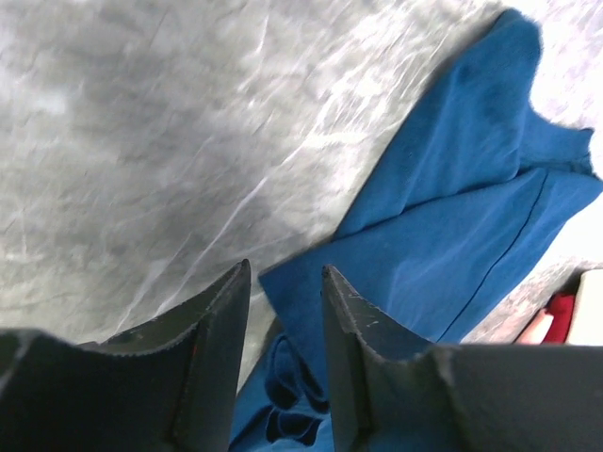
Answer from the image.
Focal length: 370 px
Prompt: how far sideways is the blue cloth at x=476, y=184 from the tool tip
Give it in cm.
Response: Right: 10.6 centimeters

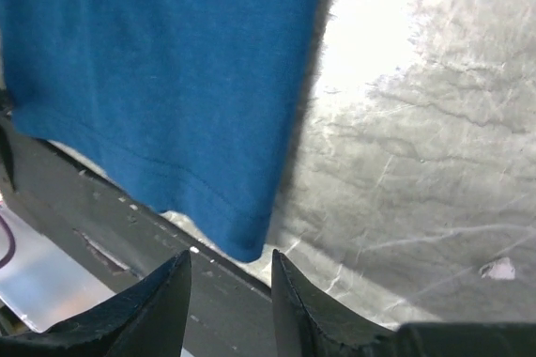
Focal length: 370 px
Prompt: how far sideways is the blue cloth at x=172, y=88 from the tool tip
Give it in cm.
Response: Left: 2.4 centimeters

